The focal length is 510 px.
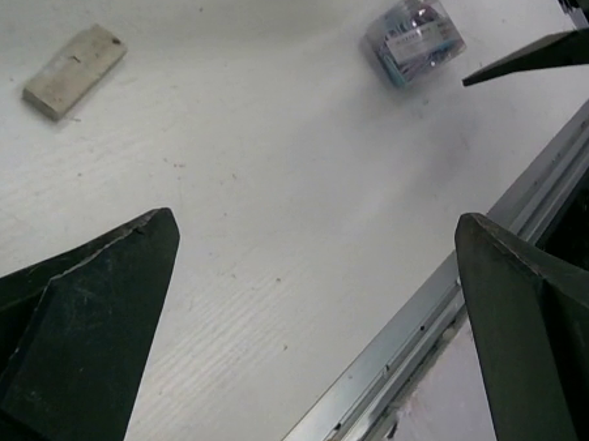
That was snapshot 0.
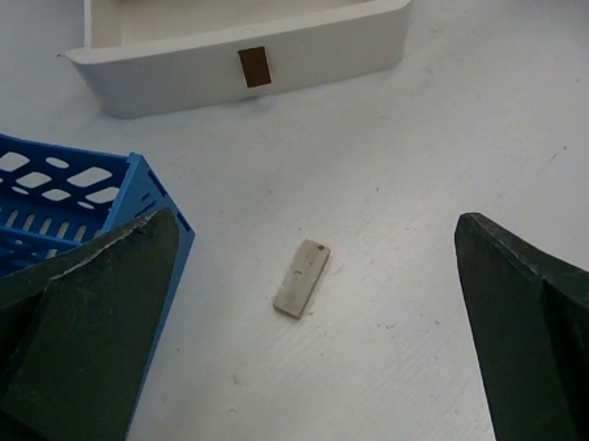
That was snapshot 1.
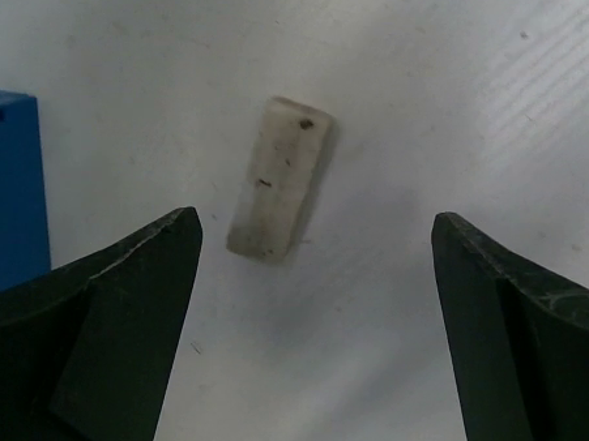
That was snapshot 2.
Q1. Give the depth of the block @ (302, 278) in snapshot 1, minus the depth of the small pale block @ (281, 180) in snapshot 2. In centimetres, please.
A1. 20.2 centimeters

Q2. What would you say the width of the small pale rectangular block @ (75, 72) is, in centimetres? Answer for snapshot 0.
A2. approximately 2.3 centimeters

